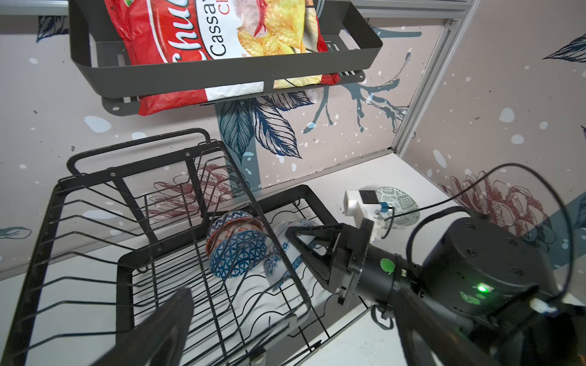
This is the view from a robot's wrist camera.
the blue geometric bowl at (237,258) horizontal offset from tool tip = Left: 95 mm.
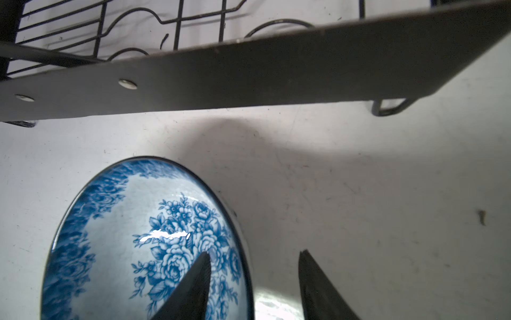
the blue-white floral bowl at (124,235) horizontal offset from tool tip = Left: 89 mm.
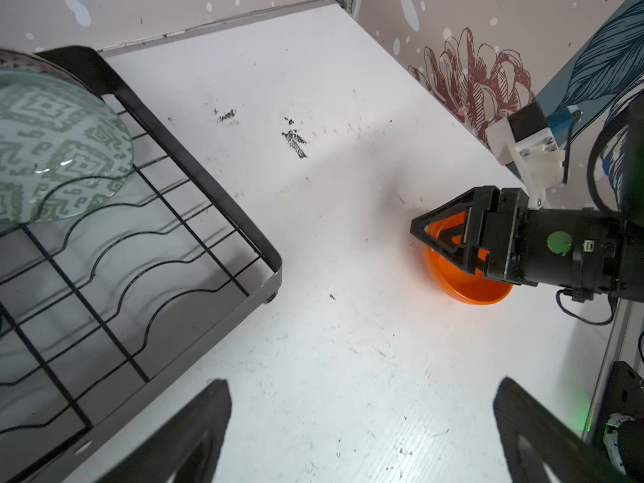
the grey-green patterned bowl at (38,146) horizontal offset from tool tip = Left: 284 mm.
